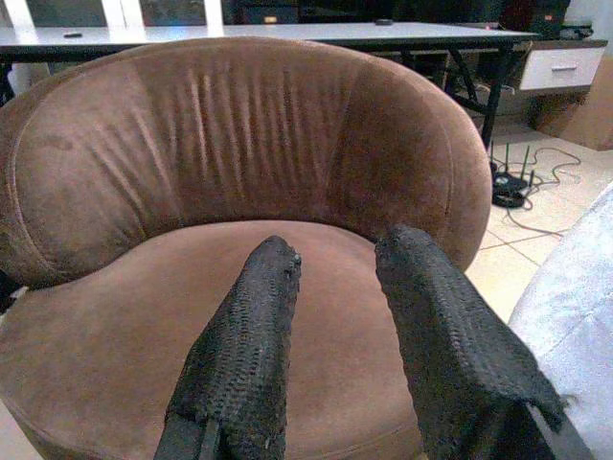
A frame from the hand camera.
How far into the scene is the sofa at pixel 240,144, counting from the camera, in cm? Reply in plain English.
Relative to the camera, the sofa at pixel 240,144 sits at a depth of 82.9 cm.
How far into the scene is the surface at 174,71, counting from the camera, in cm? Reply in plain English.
Relative to the camera, the surface at 174,71 sits at a depth of 80.6 cm.
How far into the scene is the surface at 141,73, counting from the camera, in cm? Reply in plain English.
Relative to the camera, the surface at 141,73 sits at a depth of 78.8 cm.
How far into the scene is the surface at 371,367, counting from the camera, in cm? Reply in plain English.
Relative to the camera, the surface at 371,367 sits at a depth of 53.3 cm.
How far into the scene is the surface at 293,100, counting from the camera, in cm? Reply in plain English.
Relative to the camera, the surface at 293,100 sits at a depth of 82.4 cm.
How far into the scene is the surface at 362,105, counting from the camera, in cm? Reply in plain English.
Relative to the camera, the surface at 362,105 sits at a depth of 78.1 cm.
